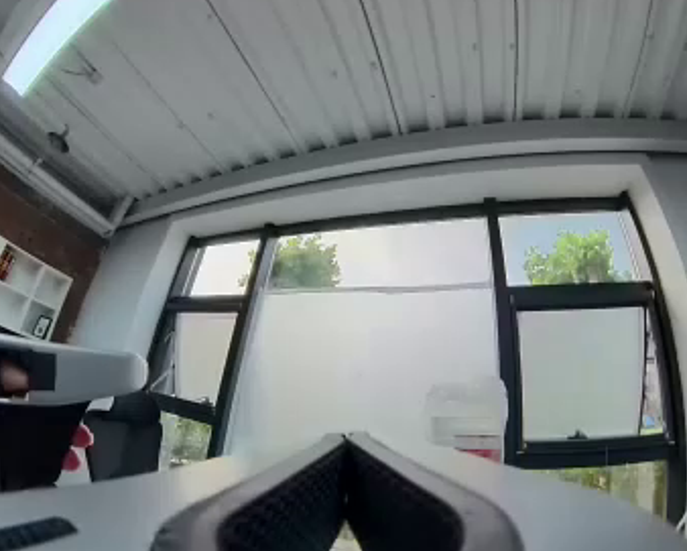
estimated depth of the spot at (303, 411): 1.61 meters
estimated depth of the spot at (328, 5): 1.15 meters
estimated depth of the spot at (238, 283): 2.18 meters
